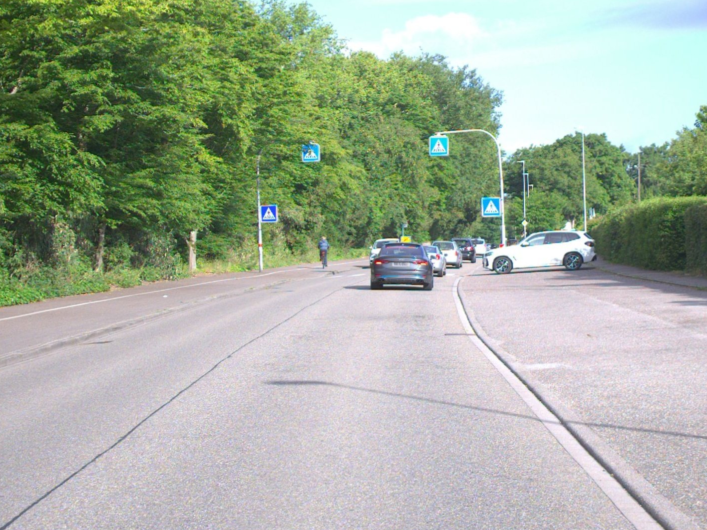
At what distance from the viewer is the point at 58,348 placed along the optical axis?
2589 centimetres

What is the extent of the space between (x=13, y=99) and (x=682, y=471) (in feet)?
118

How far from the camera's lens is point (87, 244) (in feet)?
176

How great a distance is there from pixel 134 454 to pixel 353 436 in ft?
6.08

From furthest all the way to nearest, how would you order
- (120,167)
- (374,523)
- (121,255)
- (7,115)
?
(121,255)
(120,167)
(7,115)
(374,523)

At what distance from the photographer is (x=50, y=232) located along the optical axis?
48.7 meters

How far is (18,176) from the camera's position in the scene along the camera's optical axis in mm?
42025

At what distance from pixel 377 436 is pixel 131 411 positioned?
3357mm

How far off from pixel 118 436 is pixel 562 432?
3.54m

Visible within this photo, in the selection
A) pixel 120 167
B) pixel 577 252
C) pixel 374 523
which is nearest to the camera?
pixel 374 523

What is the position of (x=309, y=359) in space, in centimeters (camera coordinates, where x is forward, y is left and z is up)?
(2163, 55, -119)

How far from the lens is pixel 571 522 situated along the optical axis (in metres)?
9.38

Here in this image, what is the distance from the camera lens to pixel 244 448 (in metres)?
12.6

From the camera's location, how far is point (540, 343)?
24.2 m

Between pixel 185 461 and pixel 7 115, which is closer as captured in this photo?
pixel 185 461

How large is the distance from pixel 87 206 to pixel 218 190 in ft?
66.7

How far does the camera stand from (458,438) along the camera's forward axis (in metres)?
13.1

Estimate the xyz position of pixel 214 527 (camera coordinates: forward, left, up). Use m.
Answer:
(9.19, 0.74, -1.40)

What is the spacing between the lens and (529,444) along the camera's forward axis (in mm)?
12746

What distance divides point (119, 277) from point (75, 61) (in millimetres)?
9531

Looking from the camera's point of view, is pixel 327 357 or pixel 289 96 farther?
pixel 289 96

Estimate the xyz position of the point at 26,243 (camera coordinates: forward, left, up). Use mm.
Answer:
(45887, 8754, 572)

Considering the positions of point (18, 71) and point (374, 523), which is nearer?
point (374, 523)
